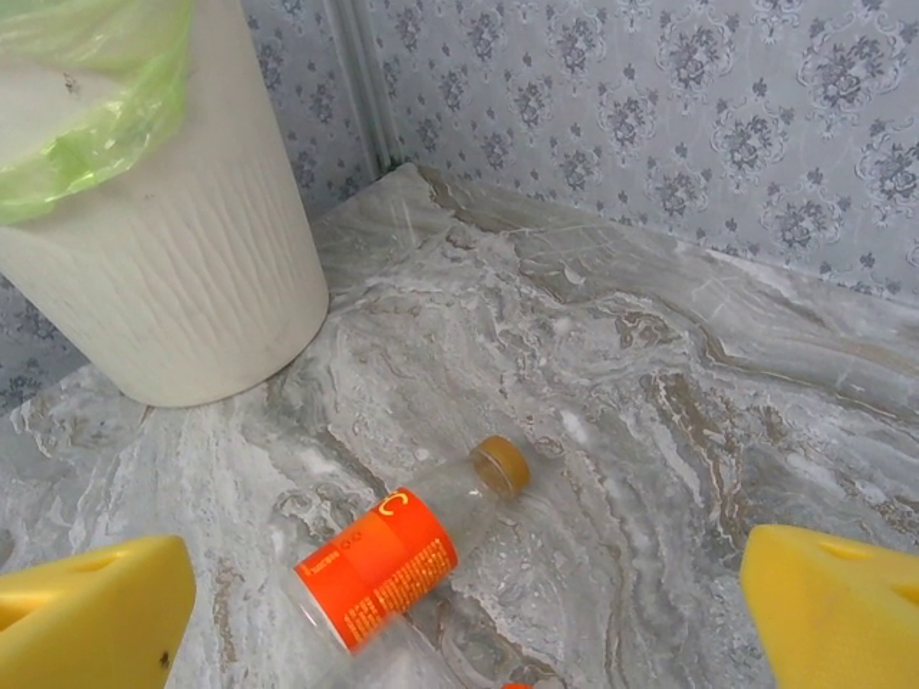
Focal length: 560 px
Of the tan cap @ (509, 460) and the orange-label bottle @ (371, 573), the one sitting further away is the tan cap.
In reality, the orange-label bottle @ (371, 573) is 7.4 cm wide.
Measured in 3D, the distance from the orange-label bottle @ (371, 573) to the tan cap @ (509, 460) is 10.9 cm.
